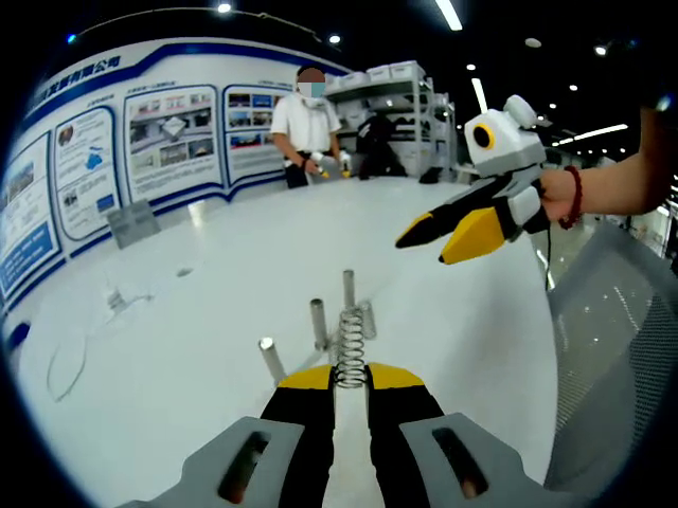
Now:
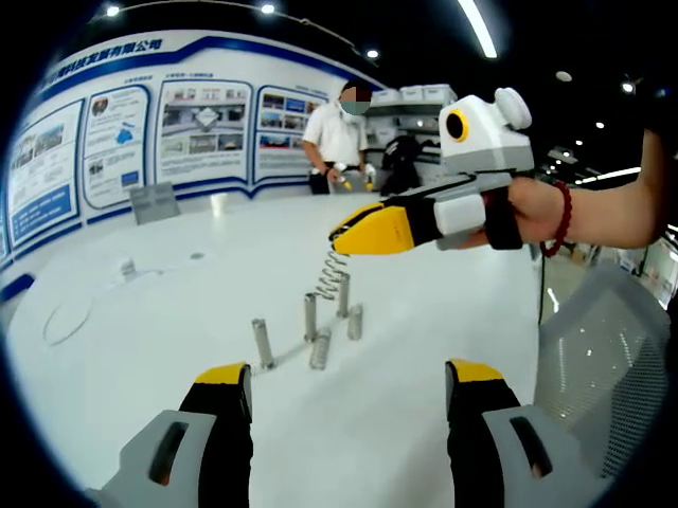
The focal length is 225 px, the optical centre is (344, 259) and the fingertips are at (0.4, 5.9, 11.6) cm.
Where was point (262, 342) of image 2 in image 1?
[273, 363]
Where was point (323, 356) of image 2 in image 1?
[339, 362]
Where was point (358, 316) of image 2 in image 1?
[368, 313]
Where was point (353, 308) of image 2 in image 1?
[360, 305]
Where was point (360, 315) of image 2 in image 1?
[370, 311]
